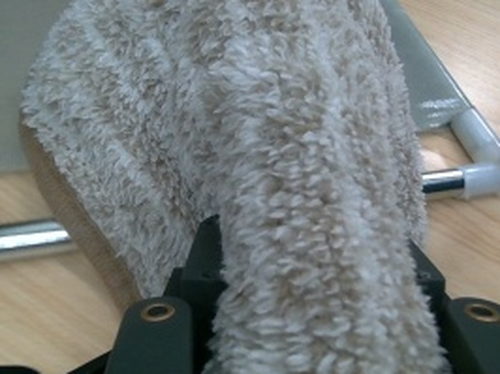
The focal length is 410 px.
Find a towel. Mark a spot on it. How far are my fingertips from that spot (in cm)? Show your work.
Where the fingertips would meet: pixel (294, 249), depth ≈ 11.2 cm
Towel: pixel (279, 141), depth ≈ 8.0 cm
Forward = object depth - fingertip depth = 8.0 - 11.2 = -3.2 cm
Right of the fingertips ≈ -0.6 cm
Down from the fingertips ≈ -2.3 cm
Straight-line distance = √(forward² + right² + down²) = √((-3.2)² + (-0.6)² + (-2.3)²) = 4.0 cm
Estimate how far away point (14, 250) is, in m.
0.112
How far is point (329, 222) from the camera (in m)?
0.071
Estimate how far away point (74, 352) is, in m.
0.102
